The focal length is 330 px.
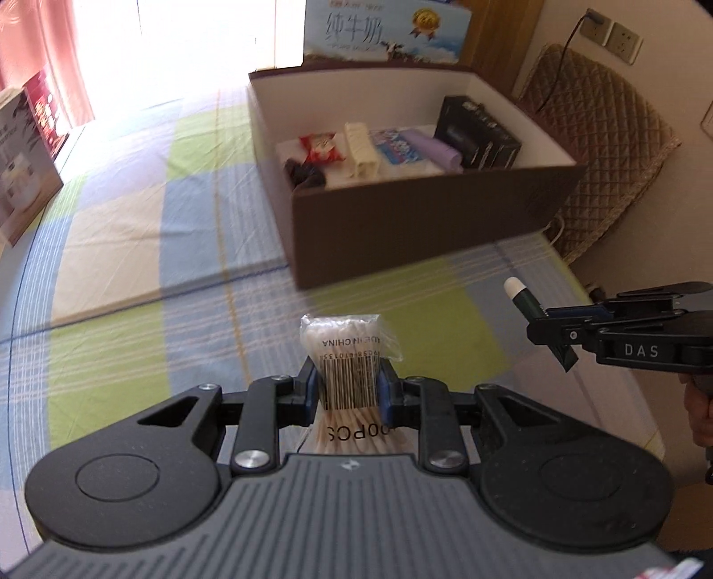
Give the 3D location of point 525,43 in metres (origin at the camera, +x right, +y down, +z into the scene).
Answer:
(0.494, -0.677, 0.653)

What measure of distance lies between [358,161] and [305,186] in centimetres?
6.6

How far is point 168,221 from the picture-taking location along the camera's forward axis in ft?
1.098

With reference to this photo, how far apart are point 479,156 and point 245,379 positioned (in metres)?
0.381

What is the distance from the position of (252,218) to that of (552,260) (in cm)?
36.9

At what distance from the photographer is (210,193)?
36.5 centimetres

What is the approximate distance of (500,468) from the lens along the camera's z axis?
0.054 m

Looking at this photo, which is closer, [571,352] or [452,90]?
[571,352]

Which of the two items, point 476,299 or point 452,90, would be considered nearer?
point 476,299

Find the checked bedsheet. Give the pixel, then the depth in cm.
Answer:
(133, 232), 32.2 cm

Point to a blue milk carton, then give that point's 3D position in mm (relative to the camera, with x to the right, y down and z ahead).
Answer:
(387, 32), at (63, -418, 434)

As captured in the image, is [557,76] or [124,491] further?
[557,76]

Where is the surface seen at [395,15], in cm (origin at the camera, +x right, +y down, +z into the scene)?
(7.4, -43.6, 40.7)

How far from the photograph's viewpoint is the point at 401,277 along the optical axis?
32.8 centimetres

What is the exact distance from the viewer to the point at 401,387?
108 millimetres

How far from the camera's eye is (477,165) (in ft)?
1.322

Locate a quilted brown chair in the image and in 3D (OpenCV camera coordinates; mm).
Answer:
(597, 148), at (578, -317, 567)

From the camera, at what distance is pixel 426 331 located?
29.8cm

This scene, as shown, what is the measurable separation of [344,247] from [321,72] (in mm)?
251

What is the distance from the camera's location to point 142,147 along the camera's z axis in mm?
409
